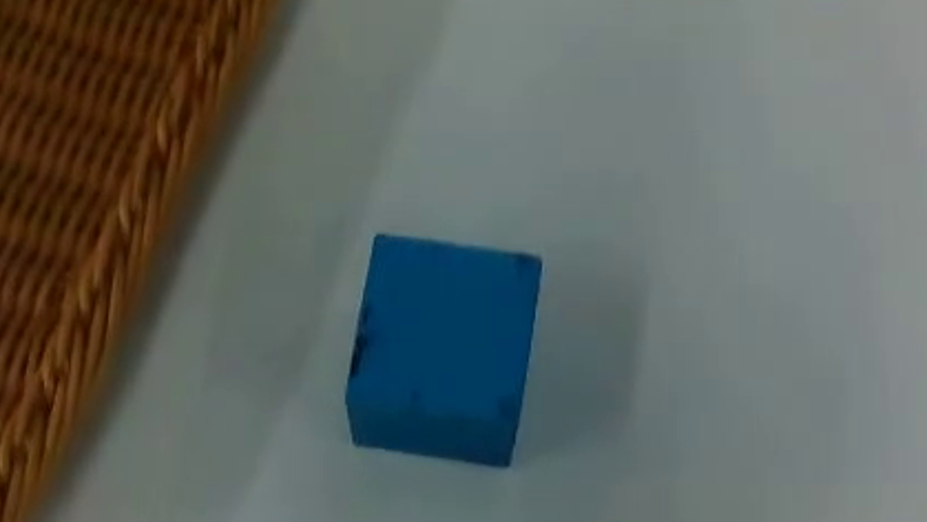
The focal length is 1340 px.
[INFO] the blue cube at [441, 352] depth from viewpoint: 14.7 in.
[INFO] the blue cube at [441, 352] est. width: 1.9 in.
